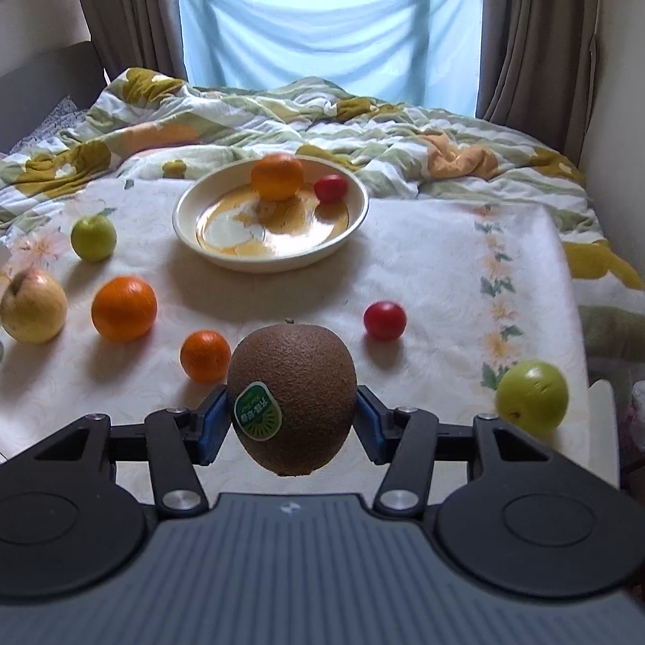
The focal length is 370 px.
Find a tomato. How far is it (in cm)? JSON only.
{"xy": [331, 188], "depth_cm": 38.5}
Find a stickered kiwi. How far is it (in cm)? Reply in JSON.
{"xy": [291, 397], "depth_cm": 11.1}
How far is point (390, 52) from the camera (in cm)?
121.1
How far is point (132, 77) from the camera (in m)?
1.045
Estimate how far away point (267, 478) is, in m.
0.214
